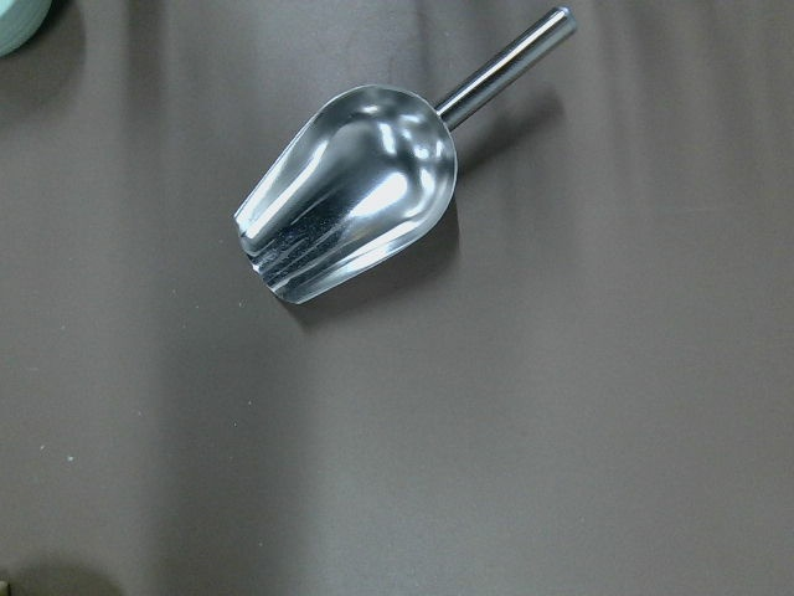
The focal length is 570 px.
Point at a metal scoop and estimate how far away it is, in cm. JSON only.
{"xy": [362, 183], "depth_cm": 34.2}
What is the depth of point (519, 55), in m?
0.323
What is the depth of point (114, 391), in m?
0.361
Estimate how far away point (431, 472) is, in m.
0.353
